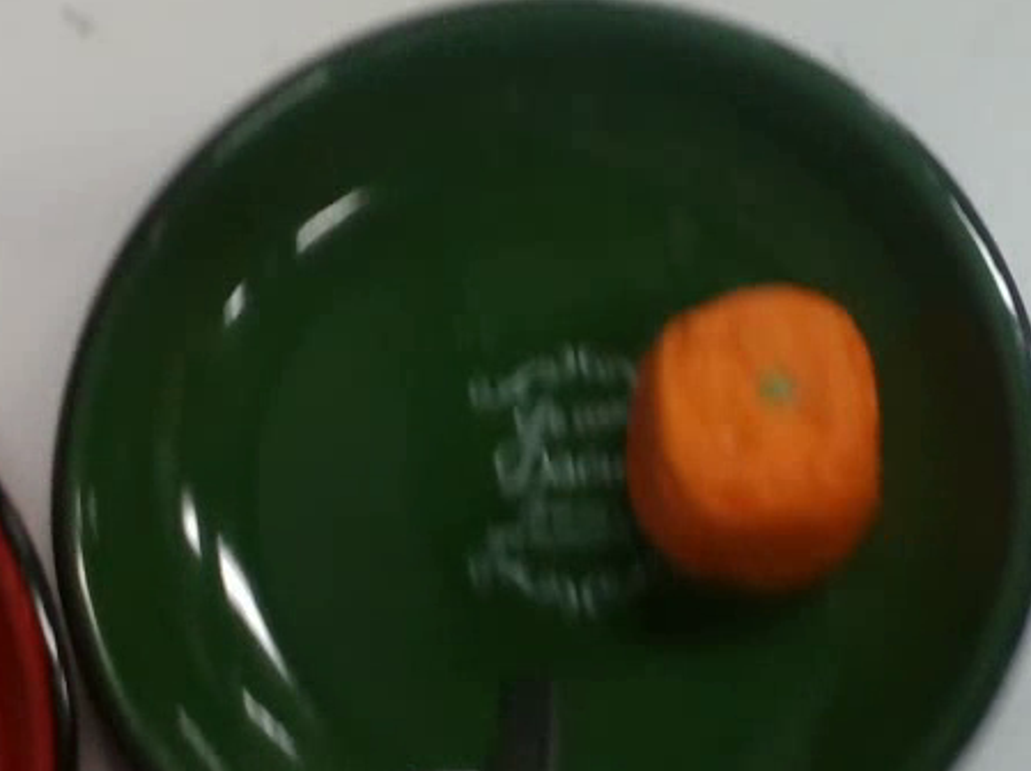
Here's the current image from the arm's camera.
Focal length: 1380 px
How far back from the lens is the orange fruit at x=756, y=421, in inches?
Somewhere near 11.9 inches.
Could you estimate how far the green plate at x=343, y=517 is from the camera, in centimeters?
The depth is 33.6 centimeters.
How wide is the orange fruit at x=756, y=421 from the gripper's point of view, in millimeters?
Maybe 57 millimeters.
